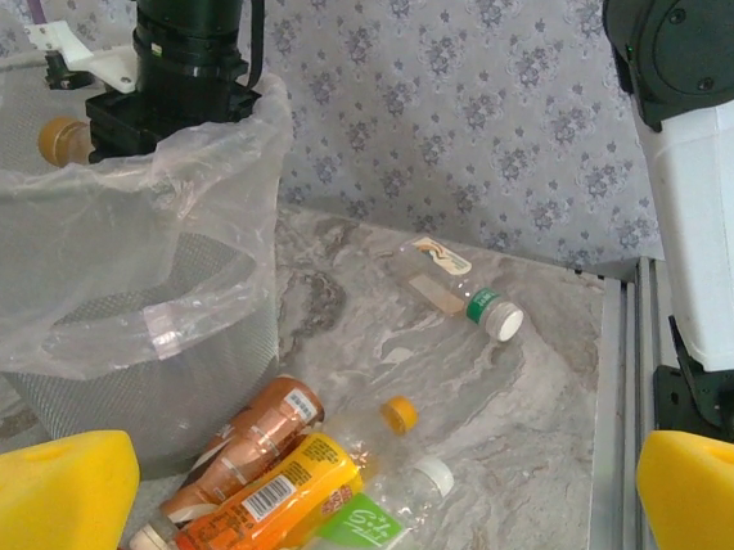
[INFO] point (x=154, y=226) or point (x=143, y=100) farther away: Point (x=143, y=100).
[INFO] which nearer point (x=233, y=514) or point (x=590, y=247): Point (x=233, y=514).
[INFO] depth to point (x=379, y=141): 29.4 inches.
